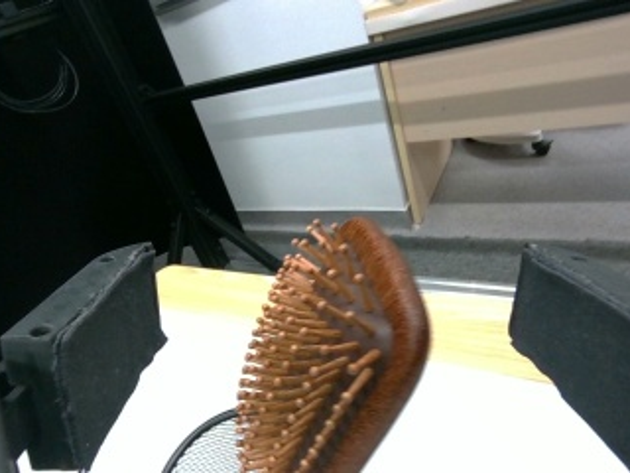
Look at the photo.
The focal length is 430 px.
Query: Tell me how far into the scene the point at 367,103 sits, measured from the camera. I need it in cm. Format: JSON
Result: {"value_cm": 135}
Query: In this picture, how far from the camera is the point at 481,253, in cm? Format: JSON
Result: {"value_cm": 138}
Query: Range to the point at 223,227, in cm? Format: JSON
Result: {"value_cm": 153}
